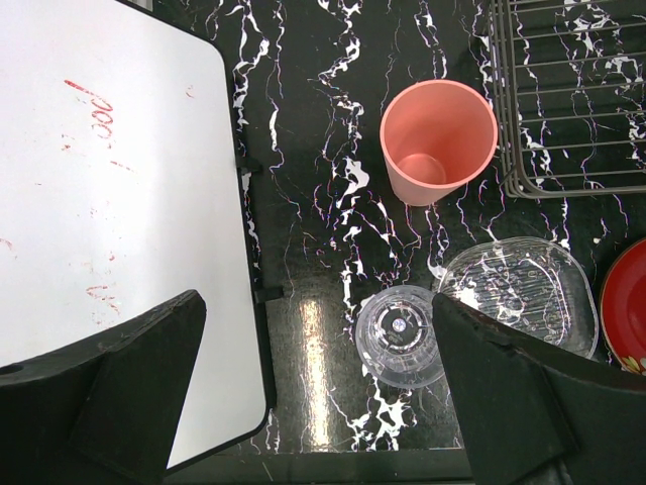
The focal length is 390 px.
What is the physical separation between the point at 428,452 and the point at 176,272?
30.4 cm

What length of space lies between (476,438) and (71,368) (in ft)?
0.326

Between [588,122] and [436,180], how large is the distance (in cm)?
17.0

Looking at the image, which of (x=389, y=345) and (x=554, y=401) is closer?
(x=554, y=401)

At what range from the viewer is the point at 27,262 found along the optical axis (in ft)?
0.866

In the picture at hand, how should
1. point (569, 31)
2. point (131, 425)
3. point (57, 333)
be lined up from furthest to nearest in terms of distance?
point (569, 31)
point (57, 333)
point (131, 425)

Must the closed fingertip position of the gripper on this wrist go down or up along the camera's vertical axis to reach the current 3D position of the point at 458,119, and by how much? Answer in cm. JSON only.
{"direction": "up", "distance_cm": 12.7}

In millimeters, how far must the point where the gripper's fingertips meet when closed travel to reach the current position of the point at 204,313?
44

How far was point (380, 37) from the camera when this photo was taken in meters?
0.449

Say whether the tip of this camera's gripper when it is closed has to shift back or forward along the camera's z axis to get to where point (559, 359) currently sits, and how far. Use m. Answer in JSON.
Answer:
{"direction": "back", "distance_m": 0.066}

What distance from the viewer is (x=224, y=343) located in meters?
0.370

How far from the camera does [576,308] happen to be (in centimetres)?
39.0

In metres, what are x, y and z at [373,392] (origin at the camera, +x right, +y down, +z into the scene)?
(0.051, 0.151, 0.406)

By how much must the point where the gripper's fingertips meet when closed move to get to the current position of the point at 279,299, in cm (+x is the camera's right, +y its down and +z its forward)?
(-4.8, 3.9, 28.0)

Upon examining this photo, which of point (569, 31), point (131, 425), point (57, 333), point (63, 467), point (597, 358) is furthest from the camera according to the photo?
point (569, 31)

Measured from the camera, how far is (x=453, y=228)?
41.4 cm

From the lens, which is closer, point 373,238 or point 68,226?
point 68,226

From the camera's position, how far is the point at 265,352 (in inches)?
16.27

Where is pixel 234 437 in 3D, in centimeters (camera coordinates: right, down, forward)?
(-8.2, 17.5, 35.9)

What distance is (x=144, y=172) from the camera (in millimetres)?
342

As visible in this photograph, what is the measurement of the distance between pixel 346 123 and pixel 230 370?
28.7 cm

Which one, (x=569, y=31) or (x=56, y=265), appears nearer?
(x=56, y=265)

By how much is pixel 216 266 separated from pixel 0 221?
0.169 meters

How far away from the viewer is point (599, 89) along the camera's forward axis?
41.3 centimetres

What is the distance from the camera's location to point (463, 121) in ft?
1.085

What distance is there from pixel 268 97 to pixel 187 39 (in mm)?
102

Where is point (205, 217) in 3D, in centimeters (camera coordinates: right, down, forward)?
(-11.6, -2.8, 38.2)
